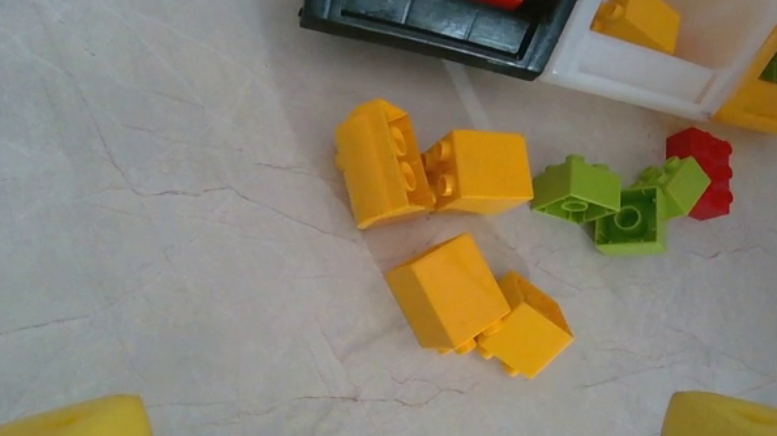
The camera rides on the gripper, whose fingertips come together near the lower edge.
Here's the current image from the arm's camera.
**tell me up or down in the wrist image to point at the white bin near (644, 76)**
up

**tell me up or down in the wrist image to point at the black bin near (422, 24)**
up

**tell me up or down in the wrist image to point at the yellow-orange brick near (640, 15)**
up

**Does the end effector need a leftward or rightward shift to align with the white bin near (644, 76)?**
right

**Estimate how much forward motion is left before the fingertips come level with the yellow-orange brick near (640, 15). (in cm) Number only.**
24.2

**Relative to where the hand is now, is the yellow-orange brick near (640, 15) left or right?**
right

